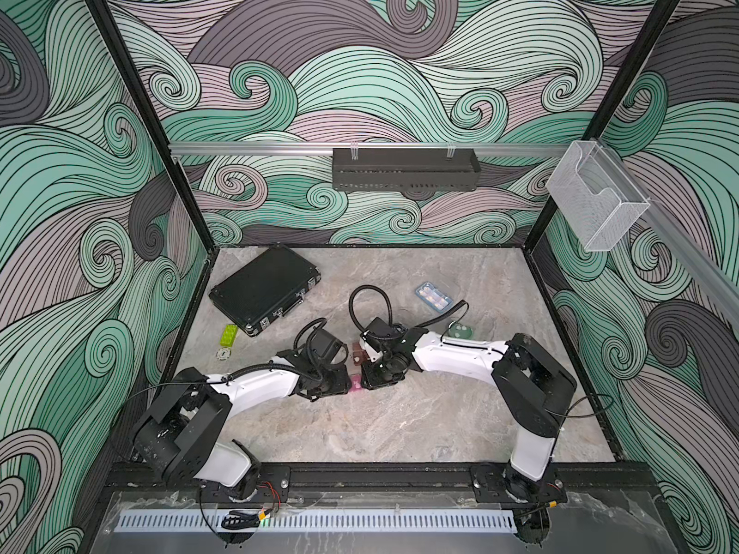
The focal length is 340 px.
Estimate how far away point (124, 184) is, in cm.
82.3
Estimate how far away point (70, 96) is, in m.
0.666
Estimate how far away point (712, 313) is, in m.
0.641
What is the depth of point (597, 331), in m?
0.943
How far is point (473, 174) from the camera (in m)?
0.944
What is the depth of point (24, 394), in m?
0.575
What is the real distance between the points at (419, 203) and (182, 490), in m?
1.023
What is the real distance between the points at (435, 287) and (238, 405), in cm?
75.7
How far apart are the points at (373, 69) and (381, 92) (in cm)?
5.8
